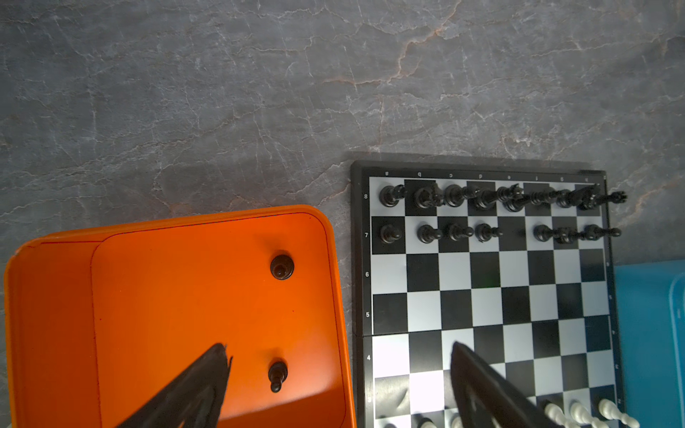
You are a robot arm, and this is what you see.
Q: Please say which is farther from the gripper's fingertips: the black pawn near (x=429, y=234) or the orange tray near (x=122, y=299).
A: orange tray
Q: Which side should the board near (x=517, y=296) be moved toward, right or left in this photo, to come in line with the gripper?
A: left
